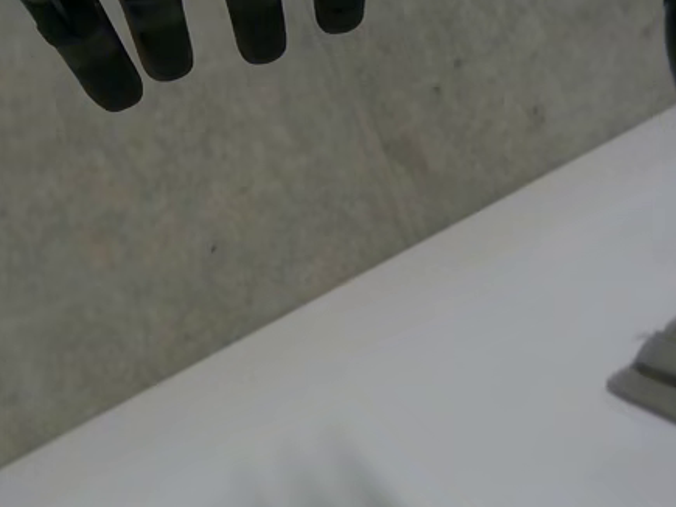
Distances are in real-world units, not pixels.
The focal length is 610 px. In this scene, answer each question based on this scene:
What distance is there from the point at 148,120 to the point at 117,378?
26.5cm

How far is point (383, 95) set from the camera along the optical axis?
27.03 inches

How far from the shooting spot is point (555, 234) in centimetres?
54.8

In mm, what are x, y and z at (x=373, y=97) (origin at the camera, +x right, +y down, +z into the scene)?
(40, -174, 683)

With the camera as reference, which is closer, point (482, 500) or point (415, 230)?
point (482, 500)

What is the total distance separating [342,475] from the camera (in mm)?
339

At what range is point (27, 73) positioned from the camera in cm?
57.9

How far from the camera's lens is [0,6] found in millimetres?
566

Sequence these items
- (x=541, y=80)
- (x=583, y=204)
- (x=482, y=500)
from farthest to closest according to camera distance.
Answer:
1. (x=541, y=80)
2. (x=583, y=204)
3. (x=482, y=500)

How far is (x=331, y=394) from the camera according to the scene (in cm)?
44.2

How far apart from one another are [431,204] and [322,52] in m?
0.211

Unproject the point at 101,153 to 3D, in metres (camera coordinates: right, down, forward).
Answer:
(-0.232, -0.099, 0.607)

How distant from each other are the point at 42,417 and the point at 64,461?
0.086m

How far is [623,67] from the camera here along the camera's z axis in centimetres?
77.9

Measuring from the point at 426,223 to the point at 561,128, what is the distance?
219mm

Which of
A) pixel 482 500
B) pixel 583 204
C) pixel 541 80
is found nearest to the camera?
pixel 482 500

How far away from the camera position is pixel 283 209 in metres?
0.666

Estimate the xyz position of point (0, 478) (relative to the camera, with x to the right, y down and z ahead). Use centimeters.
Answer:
(-32.1, 21.4, 58.2)

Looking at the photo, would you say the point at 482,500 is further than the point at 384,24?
No

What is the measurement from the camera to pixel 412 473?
1.029ft

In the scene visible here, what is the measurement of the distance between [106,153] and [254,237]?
16.9 cm

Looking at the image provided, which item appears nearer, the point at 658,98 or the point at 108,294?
the point at 108,294

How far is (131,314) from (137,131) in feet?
0.610
